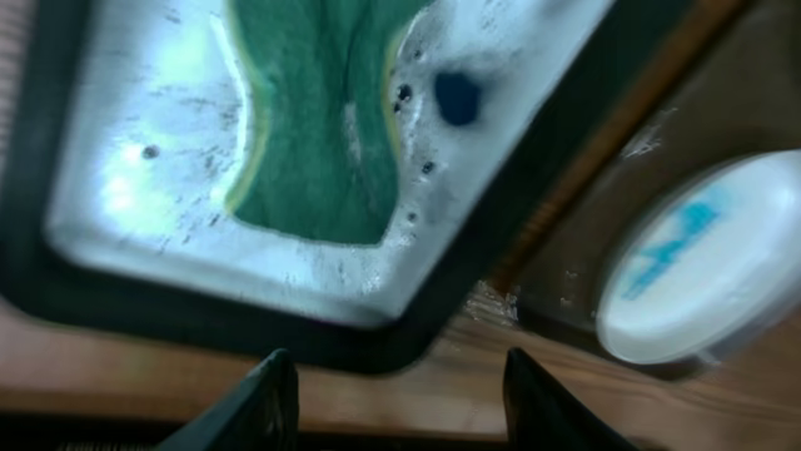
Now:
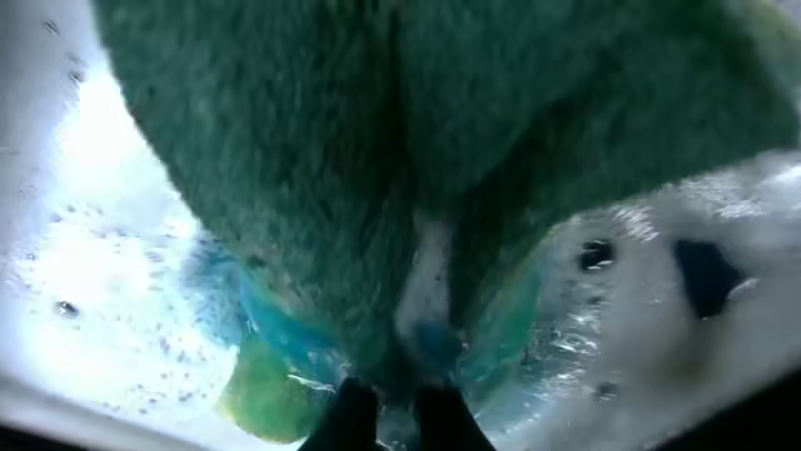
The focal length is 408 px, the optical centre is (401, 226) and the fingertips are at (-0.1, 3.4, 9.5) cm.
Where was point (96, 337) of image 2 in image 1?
[166, 172]
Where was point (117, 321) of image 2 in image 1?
[182, 154]
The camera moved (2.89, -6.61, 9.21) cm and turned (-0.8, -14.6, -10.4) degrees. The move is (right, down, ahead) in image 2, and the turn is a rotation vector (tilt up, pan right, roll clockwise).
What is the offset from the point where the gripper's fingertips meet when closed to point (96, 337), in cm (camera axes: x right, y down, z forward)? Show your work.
In image 1: (166, 172)
Lens distortion: small
Without the rotation = (166, 172) rotated by (0.8, 14.6, 10.4) degrees = (300, 143)
Disparity in x = 300 - 96 = 204 px
Pixels from centre = 300 - 401 = -101 px
Depth = (focal length × move right - pixels from centre × move ahead) / disparity = (408 × 2.89 - (-101) × 9.21) / 204 = (1179.12 - (-930.21)) / 204 = 2109.33 / 204 = 10.3 cm
Right of the camera = (x - centre x) × depth / focal length = (96 - 401) × 10.3 / 408 = -7.7 cm
Down from the camera = (y - centre y) × depth / focal length = (337 - 226) × 10.3 / 408 = 2.8 cm
Offset = (right, down, depth) - fingertips = (-7.7, 2.8, 10.3) - (-0.1, 3.4, 9.5) = (-7.6, -0.6, 0.8) cm
Is that point where the fingertips would close? no
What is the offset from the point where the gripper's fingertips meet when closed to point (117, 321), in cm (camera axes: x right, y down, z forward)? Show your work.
In image 1: (182, 154)
Lens distortion: small
Without the rotation = (182, 154) rotated by (0.8, 14.6, 10.4) degrees = (316, 129)
Disparity in x = 316 - 117 = 199 px
Pixels from centre = 316 - 401 = -85 px
Depth = (focal length × move right - pixels from centre × move ahead) / disparity = (408 × 2.89 - (-85) × 9.21) / 199 = (1179.12 - (-782.85)) / 199 = 1961.97 / 199 = 9.9 cm
Right of the camera = (x - centre x) × depth / focal length = (117 - 401) × 9.9 / 408 = -6.9 cm
Down from the camera = (y - centre y) × depth / focal length = (321 - 226) × 9.9 / 408 = 2.3 cm
Offset = (right, down, depth) - fingertips = (-6.9, 2.3, 9.9) - (-0.1, 3.4, 9.5) = (-6.8, -1.1, 0.4) cm
Is that point where the fingertips would close? no
